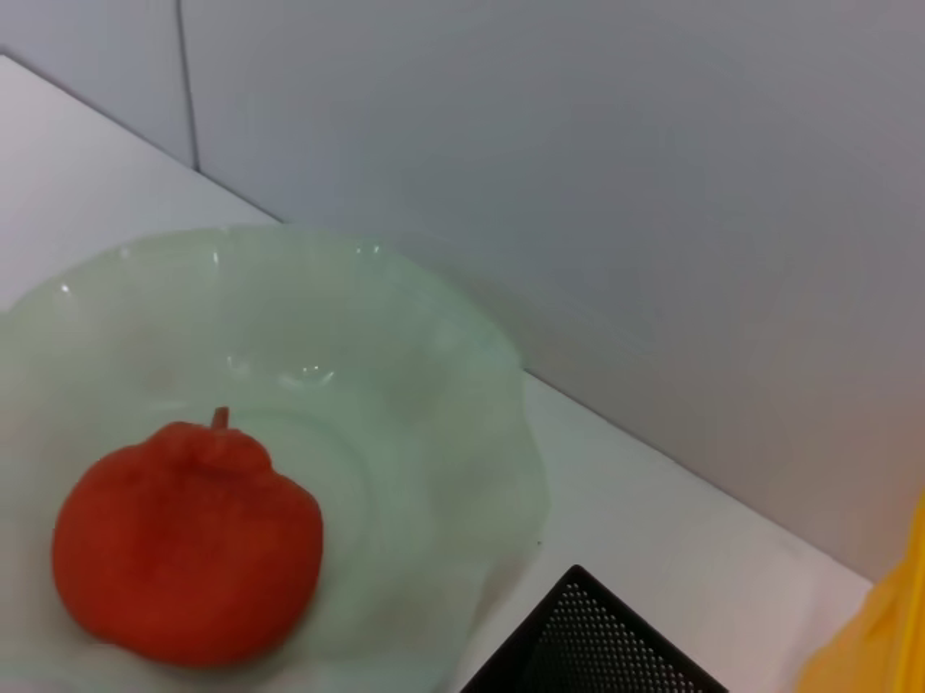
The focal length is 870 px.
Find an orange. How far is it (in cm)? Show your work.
Pixel: (187, 543)
Endpoints: (99, 461), (277, 645)
Span in pixels = √((277 − 99)² + (645 − 461)²) = 256 px
True span ≈ 8.5 cm
Depth = focal length × true span / span in pixels = 870 × 8.5 / 256 = 28.9 cm
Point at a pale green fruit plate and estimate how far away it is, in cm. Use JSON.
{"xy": [419, 417], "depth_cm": 38.9}
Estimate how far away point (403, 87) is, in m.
0.353
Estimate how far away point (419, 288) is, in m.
0.400
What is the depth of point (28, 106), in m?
0.497
